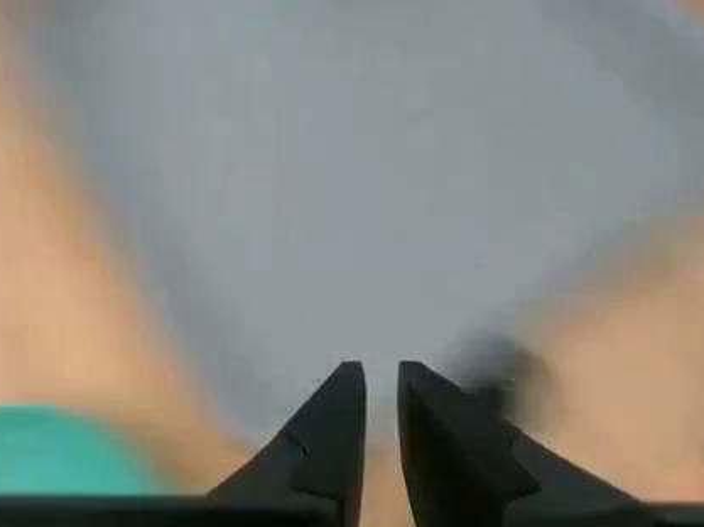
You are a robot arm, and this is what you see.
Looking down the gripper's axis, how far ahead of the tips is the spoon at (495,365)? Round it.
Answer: approximately 15 centimetres
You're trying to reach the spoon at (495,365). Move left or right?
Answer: right
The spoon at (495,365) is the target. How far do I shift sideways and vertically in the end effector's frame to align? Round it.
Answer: 8 centimetres to the right / 7 centimetres down
